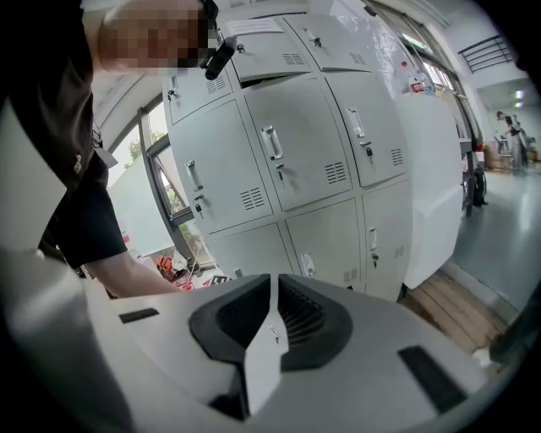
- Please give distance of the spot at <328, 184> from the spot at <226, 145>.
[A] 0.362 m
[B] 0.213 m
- A
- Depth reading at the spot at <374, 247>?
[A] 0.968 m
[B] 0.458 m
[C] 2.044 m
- B
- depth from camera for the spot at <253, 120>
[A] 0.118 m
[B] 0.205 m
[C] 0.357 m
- C
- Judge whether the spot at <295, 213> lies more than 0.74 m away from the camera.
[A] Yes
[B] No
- B
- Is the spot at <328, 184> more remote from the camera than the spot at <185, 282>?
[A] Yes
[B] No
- B
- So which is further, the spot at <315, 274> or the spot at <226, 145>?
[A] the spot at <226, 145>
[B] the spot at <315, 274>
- B
